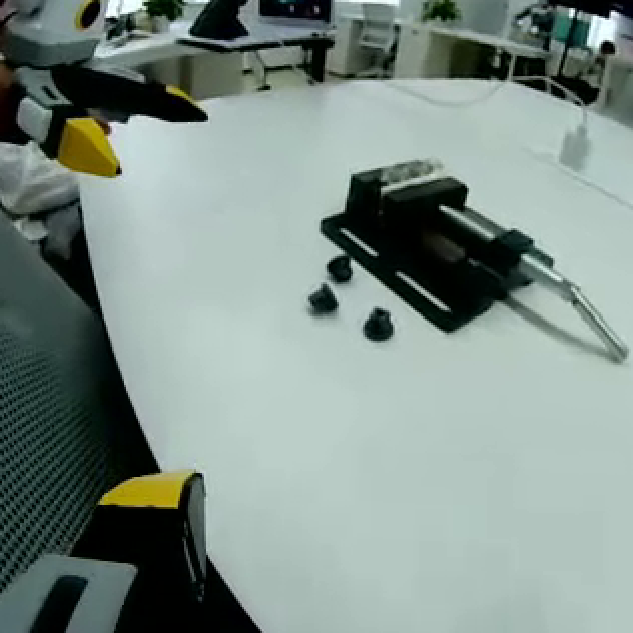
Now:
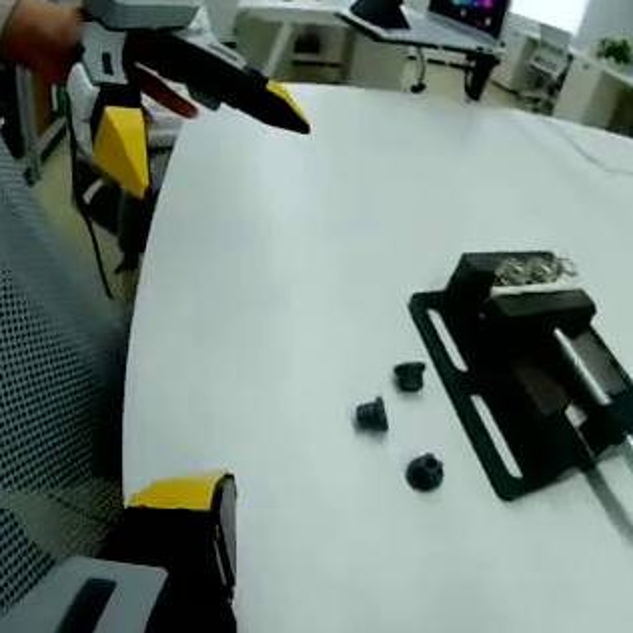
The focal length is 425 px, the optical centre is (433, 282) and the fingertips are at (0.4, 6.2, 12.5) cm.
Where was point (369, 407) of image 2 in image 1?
[319, 294]
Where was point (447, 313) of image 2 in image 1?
[354, 227]
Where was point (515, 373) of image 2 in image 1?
[420, 241]
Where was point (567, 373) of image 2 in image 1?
[460, 232]
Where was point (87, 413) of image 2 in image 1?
[83, 384]
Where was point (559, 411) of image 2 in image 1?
[463, 259]
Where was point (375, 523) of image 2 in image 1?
[347, 375]
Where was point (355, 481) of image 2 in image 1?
[324, 346]
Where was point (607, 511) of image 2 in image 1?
[535, 325]
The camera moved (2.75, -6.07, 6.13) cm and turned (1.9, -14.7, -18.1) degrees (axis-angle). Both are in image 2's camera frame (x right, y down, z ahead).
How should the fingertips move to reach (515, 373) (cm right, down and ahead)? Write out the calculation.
Same point in image 1: (420, 241)
Lens distortion: small
Corrected for the turn = (420, 241) rotated by (-1.9, 14.7, 18.1) degrees = (540, 269)
Shift in y = 269 - 373 = -104 px
Pixels from centre = 269 - 282 = -13 px
Depth = (focal length * move down - pixels from centre * move ahead) / shift = (425 * (-6.07) - (-13) * 6.13) / (-104) = (-2579.75 - (-79.69)) / (-104) = -2500.06 / (-104) = 24.0 cm
Right of the camera: about 4.8 cm
Down from the camera: about 5.3 cm
Offset = (right, down, depth) - fingertips = (4.8, 5.3, 24.0) - (0.4, 6.2, 12.5) = (4.4, -0.9, 11.5) cm
Would the fingertips close on that exact spot? no
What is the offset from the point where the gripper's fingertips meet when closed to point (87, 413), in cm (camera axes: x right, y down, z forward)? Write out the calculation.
Same point in image 1: (83, 384)
Lens distortion: too large to triangulate
Depth by eye: about 17.0 cm
Right of the camera: about -19.3 cm
Down from the camera: about 7.3 cm
Offset = (right, down, depth) - fingertips = (-19.3, 7.3, 17.0) - (0.4, 6.2, 12.5) = (-19.7, 1.1, 4.5) cm
Would the fingertips close on that exact spot? no
